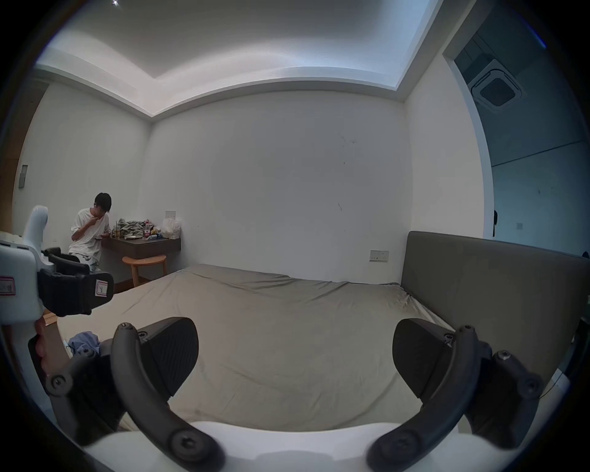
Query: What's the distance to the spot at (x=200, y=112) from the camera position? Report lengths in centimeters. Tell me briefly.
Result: From where the picture was taken, the spot at (x=200, y=112) is about 155.4 centimeters away.
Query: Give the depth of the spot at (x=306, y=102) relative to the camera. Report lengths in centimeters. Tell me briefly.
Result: From the lens, the spot at (x=306, y=102) is about 139.4 centimeters away.
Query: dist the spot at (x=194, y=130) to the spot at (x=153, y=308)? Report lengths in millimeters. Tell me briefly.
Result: The straight-line distance between the spot at (x=194, y=130) and the spot at (x=153, y=308) is 1891 millimeters.
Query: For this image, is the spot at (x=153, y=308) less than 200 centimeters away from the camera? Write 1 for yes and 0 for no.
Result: 1
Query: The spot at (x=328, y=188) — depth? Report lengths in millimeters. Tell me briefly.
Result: The camera sees the spot at (x=328, y=188) at a depth of 1434 millimeters.
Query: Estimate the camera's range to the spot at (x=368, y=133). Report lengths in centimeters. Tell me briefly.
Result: The spot at (x=368, y=133) is at a depth of 134.7 centimeters.
